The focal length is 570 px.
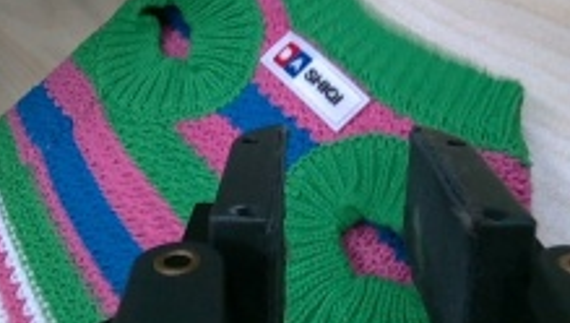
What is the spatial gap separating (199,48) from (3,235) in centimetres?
8.9

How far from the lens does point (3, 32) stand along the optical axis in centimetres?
23.6

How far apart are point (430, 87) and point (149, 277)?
0.111m

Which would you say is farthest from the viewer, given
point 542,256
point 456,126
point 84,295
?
point 84,295

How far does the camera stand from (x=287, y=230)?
15.5cm

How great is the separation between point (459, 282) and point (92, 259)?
126 millimetres

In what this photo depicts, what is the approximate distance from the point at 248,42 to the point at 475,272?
12.7cm

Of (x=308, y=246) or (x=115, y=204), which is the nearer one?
(x=308, y=246)

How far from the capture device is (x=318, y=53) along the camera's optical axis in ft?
0.576

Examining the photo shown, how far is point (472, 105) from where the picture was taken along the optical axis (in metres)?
0.151

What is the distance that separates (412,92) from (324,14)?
0.043 m

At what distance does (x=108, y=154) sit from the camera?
0.606 feet

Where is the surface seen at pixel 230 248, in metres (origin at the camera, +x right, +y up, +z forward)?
(-0.007, -0.011, 0.076)

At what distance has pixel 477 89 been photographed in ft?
0.499

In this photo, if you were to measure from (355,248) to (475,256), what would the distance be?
78 mm

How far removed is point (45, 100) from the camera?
0.202 meters

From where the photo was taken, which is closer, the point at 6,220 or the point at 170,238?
the point at 170,238

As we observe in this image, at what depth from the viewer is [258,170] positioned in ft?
0.293

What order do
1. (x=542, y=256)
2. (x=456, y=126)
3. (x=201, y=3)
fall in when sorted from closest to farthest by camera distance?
(x=542, y=256) → (x=456, y=126) → (x=201, y=3)

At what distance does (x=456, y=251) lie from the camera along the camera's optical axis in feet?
0.264

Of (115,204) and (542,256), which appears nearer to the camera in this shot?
(542,256)

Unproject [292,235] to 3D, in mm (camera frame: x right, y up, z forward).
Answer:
(2, -20, 154)

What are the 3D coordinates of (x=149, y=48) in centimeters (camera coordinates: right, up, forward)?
(-4.7, 4.0, 19.6)
